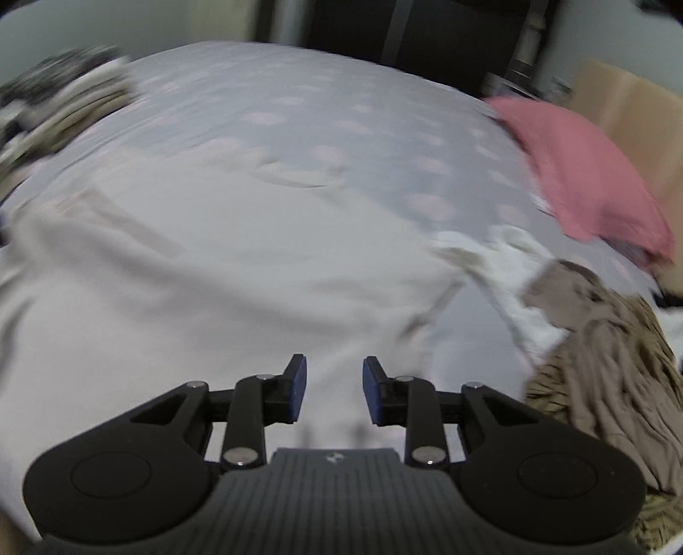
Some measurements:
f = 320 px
The camera's distance to pixel (550, 349) comes out to 286 mm.
Between pixel (570, 77) and pixel (410, 147), the object deeper in the scene is pixel (570, 77).
The range from the camera to pixel (465, 371) is 279 mm.
The distance of pixel (570, 77) from pixel (249, 261) is about 2172 mm.
